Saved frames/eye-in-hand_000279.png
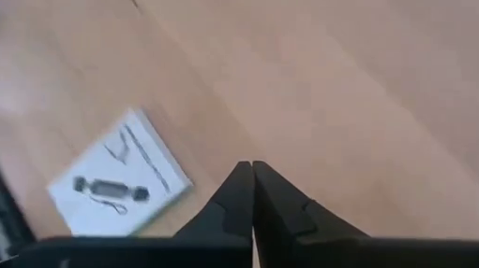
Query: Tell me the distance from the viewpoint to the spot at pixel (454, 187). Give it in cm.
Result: 20.4
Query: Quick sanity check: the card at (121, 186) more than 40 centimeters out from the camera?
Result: no
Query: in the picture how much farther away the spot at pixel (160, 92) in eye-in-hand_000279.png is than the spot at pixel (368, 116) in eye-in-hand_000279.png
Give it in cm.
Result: 4.3
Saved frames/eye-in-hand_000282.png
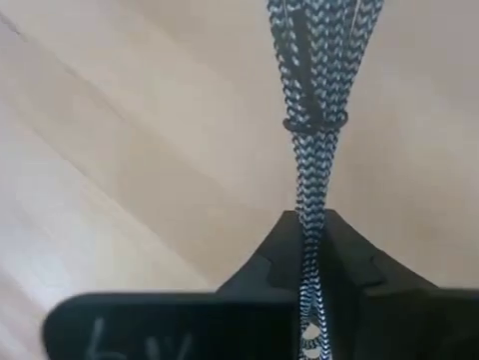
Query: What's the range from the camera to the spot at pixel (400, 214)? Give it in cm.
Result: 13.8
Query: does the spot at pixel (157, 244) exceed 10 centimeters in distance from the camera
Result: yes
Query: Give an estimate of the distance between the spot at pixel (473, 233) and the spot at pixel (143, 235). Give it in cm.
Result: 16.2
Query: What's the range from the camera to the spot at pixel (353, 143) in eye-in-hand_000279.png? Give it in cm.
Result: 22.0
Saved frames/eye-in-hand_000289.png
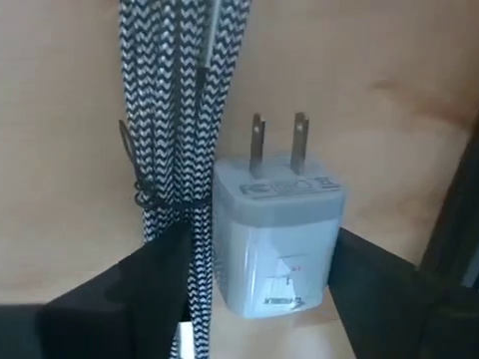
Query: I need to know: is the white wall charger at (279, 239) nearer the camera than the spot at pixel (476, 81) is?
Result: yes
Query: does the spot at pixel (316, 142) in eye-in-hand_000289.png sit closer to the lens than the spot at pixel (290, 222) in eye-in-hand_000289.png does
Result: no
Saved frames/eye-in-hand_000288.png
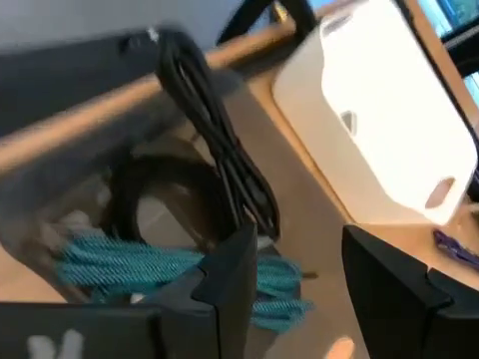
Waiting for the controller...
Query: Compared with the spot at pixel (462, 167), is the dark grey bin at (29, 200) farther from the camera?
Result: no
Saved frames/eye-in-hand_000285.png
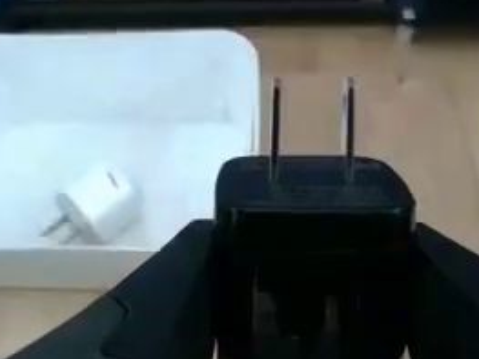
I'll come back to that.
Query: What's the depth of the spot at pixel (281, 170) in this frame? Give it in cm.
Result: 10.3
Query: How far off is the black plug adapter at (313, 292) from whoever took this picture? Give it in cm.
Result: 9.5
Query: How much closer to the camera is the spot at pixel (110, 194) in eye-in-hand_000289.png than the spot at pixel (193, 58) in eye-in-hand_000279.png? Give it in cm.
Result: 16.5
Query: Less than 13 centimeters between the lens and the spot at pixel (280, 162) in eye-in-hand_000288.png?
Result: no
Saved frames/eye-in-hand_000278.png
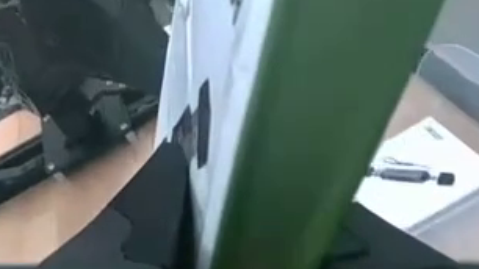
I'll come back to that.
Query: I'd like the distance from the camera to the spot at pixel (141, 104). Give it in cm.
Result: 65.1
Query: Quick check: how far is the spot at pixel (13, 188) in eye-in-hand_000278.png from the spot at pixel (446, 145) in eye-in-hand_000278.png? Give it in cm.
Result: 50.2
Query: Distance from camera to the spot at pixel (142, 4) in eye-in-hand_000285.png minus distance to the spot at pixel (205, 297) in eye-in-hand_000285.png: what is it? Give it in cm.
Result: 37.6
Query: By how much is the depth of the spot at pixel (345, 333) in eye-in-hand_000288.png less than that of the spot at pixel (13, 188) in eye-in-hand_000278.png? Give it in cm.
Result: 35.0
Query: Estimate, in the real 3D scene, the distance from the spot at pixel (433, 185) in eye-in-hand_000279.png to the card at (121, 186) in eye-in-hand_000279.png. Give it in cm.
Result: 22.9
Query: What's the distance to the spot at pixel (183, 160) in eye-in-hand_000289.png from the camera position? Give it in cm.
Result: 8.3
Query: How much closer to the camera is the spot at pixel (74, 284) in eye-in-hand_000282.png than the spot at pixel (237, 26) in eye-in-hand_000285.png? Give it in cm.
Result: 26.9
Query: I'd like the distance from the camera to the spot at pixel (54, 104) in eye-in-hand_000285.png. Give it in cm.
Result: 39.0
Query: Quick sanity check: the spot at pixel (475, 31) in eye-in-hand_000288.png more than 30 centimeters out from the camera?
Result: yes
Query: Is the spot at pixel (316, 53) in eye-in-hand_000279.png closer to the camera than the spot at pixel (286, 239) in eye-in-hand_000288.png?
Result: yes
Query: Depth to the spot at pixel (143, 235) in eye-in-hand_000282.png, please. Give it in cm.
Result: 18.2
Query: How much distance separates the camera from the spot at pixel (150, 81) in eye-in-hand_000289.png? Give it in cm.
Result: 7.3
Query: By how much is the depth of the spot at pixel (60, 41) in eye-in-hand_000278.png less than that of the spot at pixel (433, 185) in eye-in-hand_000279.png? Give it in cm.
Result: 2.8
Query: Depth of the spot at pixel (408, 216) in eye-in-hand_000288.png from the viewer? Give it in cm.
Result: 27.0
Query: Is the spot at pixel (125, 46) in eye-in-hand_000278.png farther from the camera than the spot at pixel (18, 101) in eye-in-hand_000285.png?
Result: no
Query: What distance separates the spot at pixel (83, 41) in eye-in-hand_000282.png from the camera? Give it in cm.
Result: 17.8
